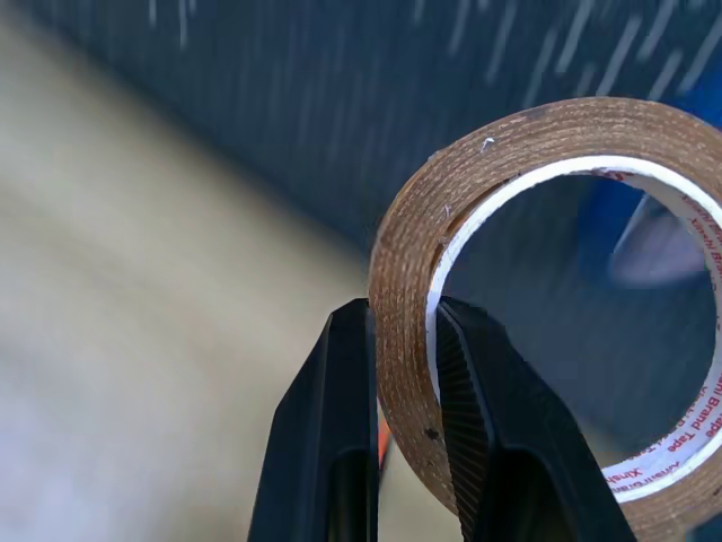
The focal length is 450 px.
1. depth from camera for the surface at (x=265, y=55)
approx. 26.2 cm
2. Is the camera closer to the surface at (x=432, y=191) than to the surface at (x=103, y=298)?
yes
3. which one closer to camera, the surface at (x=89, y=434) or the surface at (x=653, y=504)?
the surface at (x=653, y=504)
